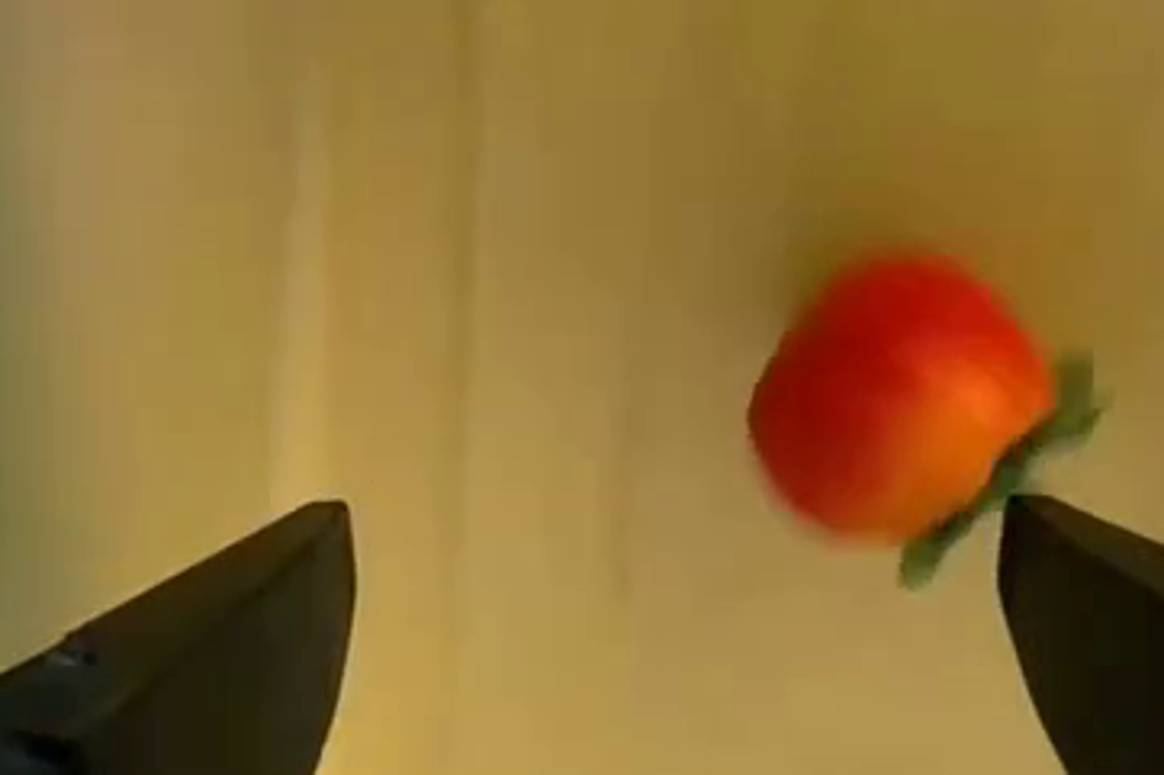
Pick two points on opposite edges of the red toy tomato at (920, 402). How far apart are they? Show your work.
Actual size ≈ 3.3 cm
Edge pixels: (820, 526), (1000, 304)
Size in pixels = √((1000 - 820)² + (526 - 304)²) = 286 px
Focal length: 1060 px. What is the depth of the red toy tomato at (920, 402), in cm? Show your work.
Distance from the camera = focal length · actual size / size in pixels = 1060 · 3.3 / 286 = 12.2 cm
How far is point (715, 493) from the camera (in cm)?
15.4
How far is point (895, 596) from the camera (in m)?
0.147
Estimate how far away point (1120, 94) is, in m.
0.119
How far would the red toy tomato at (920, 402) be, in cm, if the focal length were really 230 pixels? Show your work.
Distance from the camera = focal length · actual size / size in pixels = 230 · 3.3 / 286 = 2.7 cm
